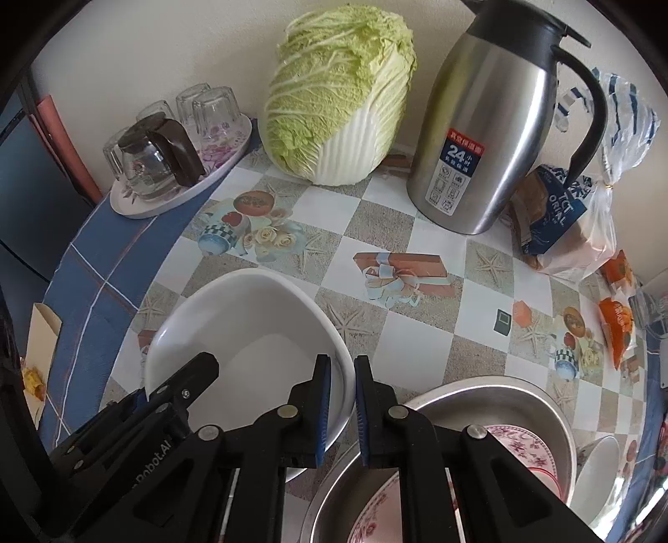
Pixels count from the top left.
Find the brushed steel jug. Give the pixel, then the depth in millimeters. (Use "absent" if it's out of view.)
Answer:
(480, 138), 166 mm
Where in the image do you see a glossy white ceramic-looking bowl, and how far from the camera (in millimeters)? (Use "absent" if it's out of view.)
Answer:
(246, 334), 167 mm
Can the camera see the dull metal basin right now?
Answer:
yes
